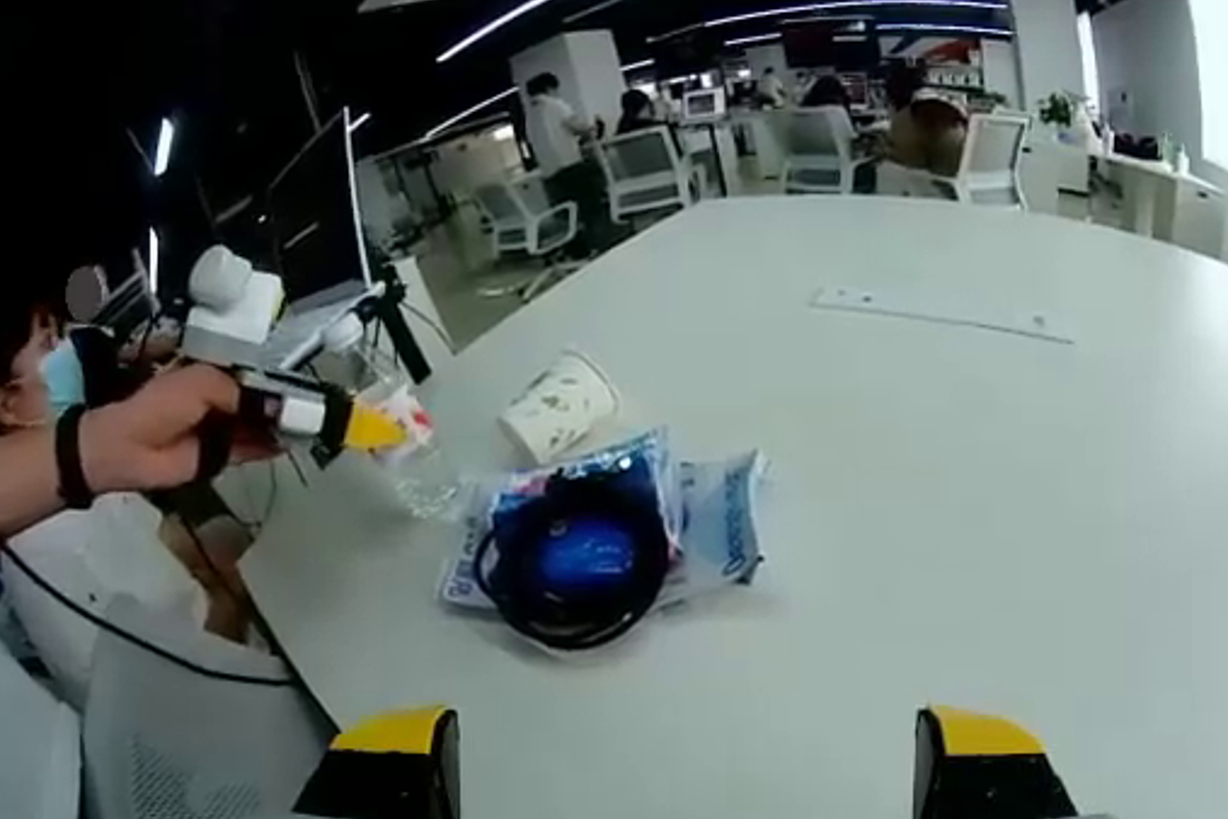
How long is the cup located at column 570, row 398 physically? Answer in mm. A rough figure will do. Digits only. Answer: 85
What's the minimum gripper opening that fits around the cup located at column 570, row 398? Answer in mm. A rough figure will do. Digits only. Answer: 57
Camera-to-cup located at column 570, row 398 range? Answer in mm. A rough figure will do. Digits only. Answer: 378
